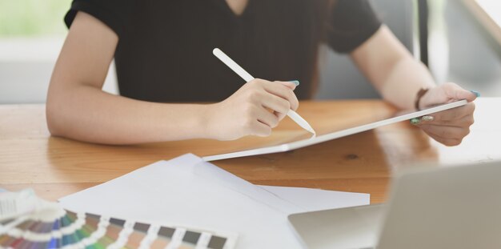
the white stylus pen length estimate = 16.0 cm.
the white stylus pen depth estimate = 99.9 cm.
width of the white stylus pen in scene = 0.9 cm.
